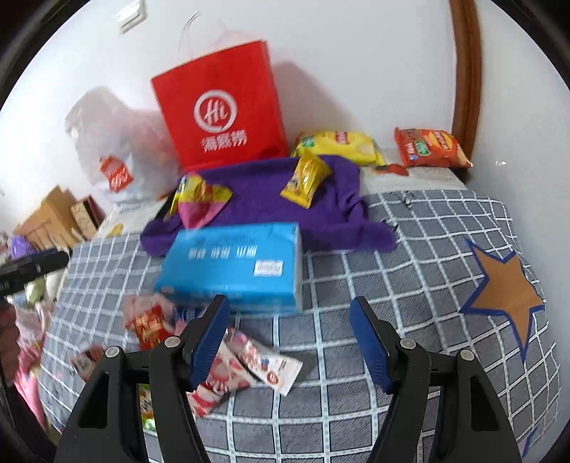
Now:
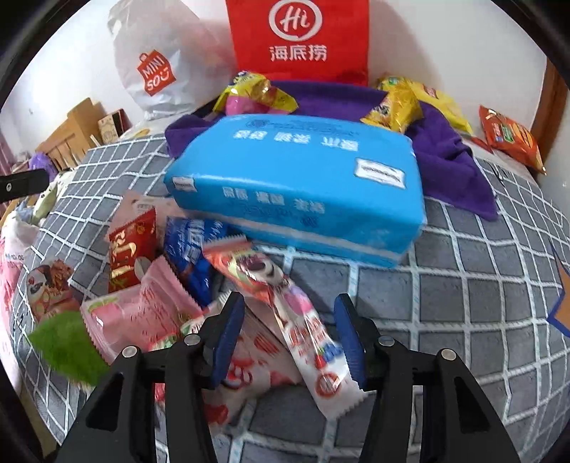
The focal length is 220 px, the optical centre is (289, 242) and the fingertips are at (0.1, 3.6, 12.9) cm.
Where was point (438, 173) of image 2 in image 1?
[330, 235]
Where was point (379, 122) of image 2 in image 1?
[294, 192]
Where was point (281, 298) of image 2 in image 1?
[231, 342]
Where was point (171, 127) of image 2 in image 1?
[143, 234]
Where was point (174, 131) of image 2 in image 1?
[146, 238]
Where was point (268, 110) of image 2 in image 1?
[209, 208]
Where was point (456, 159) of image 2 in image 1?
[350, 214]
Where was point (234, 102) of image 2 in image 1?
[183, 208]
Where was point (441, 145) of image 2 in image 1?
[340, 203]
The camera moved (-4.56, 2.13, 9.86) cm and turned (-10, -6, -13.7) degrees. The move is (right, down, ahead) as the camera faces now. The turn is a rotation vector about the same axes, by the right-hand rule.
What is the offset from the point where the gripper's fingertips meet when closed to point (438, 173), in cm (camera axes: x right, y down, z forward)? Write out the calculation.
Match in image 1: (330, 235)
Lens distortion: too large to triangulate
Estimated depth ~ 14.6 cm
Right of the camera ~ 12.5 cm
Down from the camera ~ -5.8 cm
Offset = (right, down, depth) - fingertips = (12.5, -5.8, 14.6) - (0.1, 3.6, 12.9) = (12.4, -9.4, 1.7) cm
Between the fingers? no
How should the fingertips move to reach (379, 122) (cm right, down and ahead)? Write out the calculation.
Match in image 1: (294, 192)
Lens distortion: too large to triangulate
Estimated depth ~ 23.3 cm
Right of the camera ~ 11.5 cm
Down from the camera ~ -15.3 cm
Offset = (right, down, depth) - fingertips = (11.5, -15.3, 23.3) - (0.1, 3.6, 12.9) = (11.4, -18.9, 10.4) cm
Between the fingers? no
